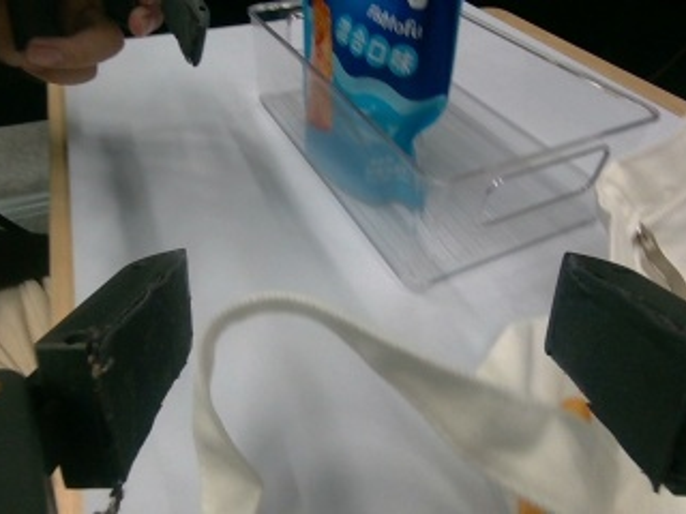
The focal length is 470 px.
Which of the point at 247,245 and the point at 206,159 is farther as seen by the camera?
the point at 206,159

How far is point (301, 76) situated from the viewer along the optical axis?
0.32m

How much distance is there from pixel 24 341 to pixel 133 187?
12.3cm

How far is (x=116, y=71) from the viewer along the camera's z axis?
0.45m

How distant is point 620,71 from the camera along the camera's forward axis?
21.19 inches

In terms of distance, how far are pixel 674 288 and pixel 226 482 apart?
0.18 meters

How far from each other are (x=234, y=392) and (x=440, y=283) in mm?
130

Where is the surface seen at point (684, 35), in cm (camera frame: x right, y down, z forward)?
(94.6, -61.5, 132.4)

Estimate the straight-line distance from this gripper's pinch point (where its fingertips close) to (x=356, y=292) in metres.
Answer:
0.15

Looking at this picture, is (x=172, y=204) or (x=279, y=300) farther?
(x=172, y=204)

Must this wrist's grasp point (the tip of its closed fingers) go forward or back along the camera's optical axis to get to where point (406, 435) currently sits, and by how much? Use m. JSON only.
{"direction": "forward", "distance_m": 0.096}

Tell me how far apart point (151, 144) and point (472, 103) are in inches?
11.10

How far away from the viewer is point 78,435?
2.49 inches

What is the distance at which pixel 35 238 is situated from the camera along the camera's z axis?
323mm

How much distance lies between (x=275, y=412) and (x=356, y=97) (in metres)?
0.18

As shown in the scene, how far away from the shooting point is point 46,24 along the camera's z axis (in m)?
0.24

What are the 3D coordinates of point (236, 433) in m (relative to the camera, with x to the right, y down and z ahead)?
(-0.047, 0.079, 0.206)

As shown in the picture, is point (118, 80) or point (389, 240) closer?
point (389, 240)

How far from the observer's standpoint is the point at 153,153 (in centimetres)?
35.6

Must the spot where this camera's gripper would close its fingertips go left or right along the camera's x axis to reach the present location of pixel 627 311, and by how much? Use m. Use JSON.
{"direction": "right", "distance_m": 0.041}

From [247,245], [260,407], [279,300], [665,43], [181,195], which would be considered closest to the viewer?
[260,407]

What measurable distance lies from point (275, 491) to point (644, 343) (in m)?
0.16

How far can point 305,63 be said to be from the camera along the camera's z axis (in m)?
0.30

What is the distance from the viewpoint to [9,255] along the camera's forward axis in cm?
30.9

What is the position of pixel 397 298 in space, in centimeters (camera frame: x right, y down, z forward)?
(3.1, 2.4, 26.5)

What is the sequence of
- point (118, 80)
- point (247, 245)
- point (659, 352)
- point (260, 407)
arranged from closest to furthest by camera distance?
point (659, 352), point (260, 407), point (247, 245), point (118, 80)

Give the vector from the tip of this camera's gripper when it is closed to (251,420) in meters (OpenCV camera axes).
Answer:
(-0.045, 0.068, 0.097)
